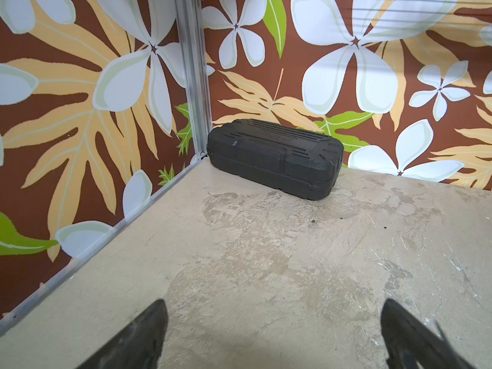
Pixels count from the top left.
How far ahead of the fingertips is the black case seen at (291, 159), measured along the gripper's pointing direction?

~261 millimetres

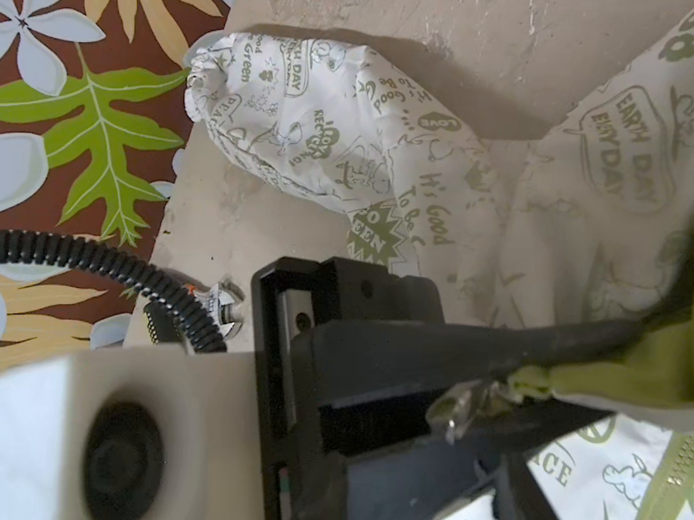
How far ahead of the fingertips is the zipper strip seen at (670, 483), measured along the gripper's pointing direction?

~100 millimetres

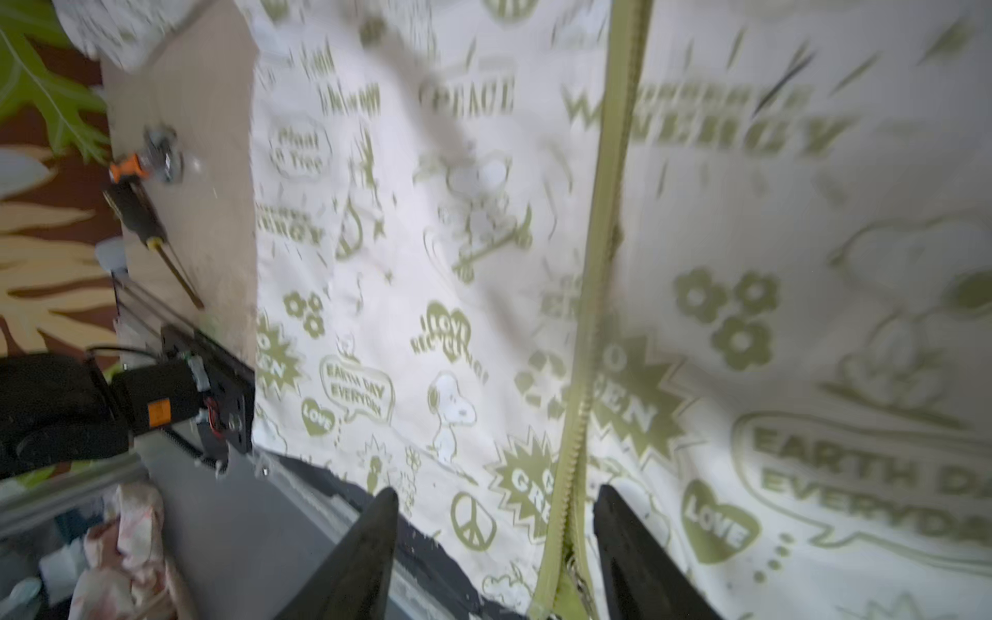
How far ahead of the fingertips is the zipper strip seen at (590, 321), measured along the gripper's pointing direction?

~65 millimetres

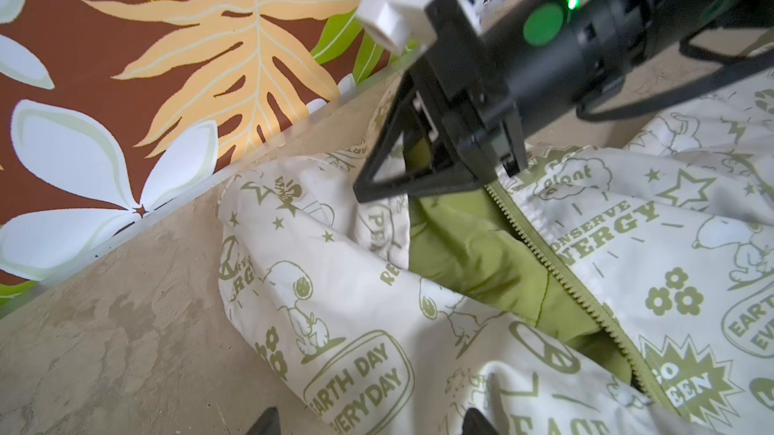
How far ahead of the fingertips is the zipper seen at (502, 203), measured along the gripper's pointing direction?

~148 millimetres

